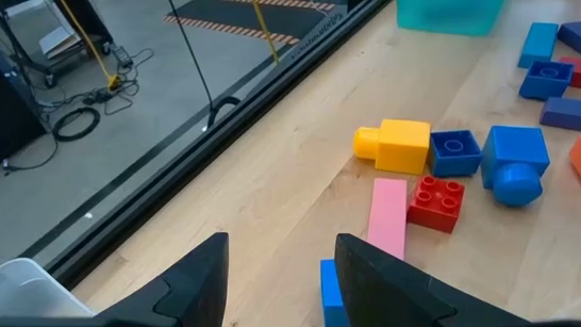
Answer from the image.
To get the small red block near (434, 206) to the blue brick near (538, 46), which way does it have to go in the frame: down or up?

Up

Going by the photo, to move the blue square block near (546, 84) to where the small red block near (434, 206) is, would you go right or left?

Left

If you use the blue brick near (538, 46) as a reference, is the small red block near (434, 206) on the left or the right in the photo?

Left

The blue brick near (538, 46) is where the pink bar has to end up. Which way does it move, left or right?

Right

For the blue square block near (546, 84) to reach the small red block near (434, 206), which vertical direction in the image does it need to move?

Down

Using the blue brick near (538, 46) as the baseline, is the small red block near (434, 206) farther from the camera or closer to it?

Closer

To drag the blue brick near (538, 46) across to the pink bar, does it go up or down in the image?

Down

